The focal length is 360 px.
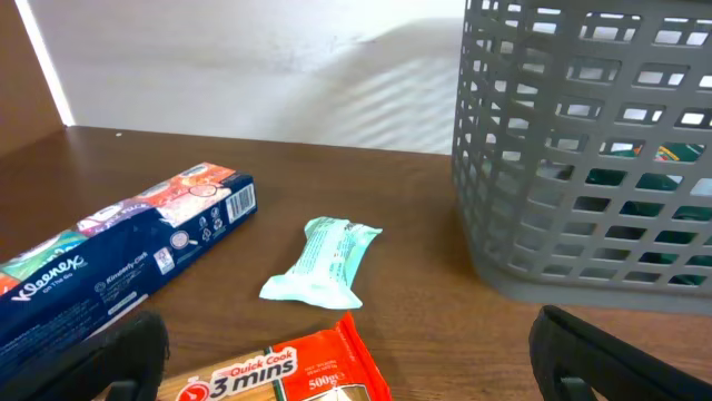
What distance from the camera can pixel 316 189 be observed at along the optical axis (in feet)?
1.602

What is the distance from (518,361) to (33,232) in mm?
490

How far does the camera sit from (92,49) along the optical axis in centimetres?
56.2

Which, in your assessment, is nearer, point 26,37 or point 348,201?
point 348,201

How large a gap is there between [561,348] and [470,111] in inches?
11.76

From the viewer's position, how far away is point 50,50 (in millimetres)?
569

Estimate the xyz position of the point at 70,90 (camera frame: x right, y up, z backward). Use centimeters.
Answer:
(-48.2, 18.7, -60.2)

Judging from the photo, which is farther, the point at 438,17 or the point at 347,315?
the point at 438,17

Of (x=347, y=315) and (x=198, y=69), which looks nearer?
(x=347, y=315)

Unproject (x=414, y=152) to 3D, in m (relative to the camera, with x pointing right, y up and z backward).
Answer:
(0.098, 0.083, -0.611)

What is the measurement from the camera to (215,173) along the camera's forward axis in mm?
398

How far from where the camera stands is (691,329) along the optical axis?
31.7 cm

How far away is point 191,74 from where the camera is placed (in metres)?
0.570

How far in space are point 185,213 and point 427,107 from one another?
1.285 ft

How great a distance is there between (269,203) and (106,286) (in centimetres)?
20.8

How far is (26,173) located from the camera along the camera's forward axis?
0.488 meters

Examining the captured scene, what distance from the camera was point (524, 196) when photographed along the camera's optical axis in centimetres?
26.8
